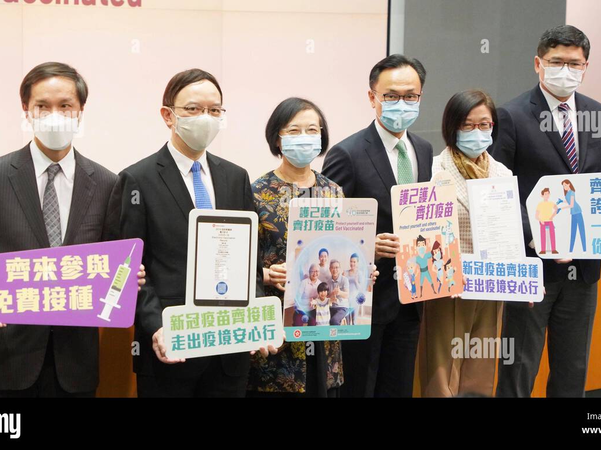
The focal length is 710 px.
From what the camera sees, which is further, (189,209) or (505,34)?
(505,34)

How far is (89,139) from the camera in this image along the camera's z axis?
6086 millimetres

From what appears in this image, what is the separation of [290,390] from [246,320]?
39 cm

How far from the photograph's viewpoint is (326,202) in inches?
110

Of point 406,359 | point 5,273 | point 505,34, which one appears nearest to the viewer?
point 5,273

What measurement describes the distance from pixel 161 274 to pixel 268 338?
46cm

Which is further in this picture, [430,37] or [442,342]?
[430,37]

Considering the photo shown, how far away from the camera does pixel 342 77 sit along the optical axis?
646cm

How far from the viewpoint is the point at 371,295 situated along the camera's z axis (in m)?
2.87

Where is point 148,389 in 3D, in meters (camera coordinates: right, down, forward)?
(-0.55, 0.60, 2.58)

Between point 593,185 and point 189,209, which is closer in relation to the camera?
point 189,209

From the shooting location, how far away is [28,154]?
259 cm

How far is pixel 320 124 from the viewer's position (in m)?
2.99

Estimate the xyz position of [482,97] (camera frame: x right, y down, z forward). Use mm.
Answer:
(850, -594, 3312)

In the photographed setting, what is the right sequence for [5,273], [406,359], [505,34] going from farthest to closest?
[505,34] → [406,359] → [5,273]

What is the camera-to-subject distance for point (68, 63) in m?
5.86

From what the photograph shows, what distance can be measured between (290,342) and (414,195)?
811 mm

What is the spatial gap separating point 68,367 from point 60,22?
415 cm

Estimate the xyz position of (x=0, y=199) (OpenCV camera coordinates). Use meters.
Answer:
(-1.04, -0.09, 2.49)

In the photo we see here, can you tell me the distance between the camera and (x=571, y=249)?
130 inches

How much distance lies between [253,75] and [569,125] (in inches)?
134

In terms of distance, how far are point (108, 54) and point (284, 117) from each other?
3.54 meters

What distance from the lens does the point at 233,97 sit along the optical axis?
6.29 metres
